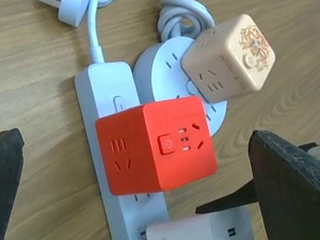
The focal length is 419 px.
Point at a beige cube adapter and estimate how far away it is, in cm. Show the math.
Location: (232, 57)
Endpoints: (195, 85), (265, 38)
Apparent span = √((265 - 195)² + (85 - 38)²) = 84 px
True span ≈ 7.7 cm
Depth = focal length × true span / apparent span = 419 × 7.7 / 84 = 38.4 cm
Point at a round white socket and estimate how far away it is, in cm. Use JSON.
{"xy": [171, 70], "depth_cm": 38.0}
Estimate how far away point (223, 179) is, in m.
0.435
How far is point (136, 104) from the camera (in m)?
0.347
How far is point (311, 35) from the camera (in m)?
0.652
